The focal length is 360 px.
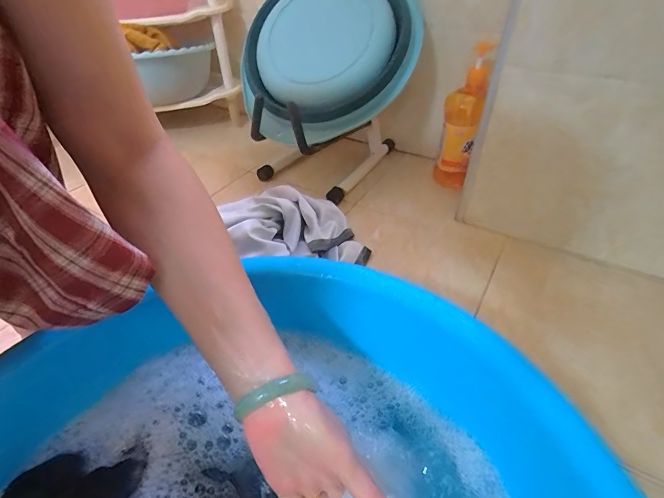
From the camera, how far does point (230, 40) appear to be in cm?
101.4

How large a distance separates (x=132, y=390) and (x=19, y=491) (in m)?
0.10

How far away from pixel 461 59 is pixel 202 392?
71.9 centimetres

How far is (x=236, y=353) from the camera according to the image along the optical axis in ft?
0.89

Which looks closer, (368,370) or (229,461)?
(229,461)

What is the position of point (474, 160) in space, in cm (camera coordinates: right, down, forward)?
(26.1, -16.3, 66.1)

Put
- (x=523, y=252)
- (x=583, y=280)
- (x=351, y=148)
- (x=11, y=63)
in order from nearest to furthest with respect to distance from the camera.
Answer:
(x=11, y=63) < (x=583, y=280) < (x=523, y=252) < (x=351, y=148)

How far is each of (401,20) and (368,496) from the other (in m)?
0.72

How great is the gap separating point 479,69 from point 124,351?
716mm

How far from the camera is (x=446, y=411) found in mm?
340

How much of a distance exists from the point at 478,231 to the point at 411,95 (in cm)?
36.2

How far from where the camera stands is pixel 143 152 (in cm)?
26.8

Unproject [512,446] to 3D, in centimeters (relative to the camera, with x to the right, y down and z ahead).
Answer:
(14.4, 15.7, 28.8)

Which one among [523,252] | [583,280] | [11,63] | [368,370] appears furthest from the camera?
[523,252]

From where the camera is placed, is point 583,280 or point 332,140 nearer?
point 583,280

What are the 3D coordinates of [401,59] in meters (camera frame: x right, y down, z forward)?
(0.128, -0.350, 0.668)

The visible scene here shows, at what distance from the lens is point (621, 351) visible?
20.30 inches

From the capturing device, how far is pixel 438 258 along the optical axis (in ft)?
2.11

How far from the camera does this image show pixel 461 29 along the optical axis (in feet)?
2.24

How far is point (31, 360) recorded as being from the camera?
342 millimetres

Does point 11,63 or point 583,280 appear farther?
point 583,280

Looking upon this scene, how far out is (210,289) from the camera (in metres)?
0.28

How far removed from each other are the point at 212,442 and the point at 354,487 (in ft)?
0.47
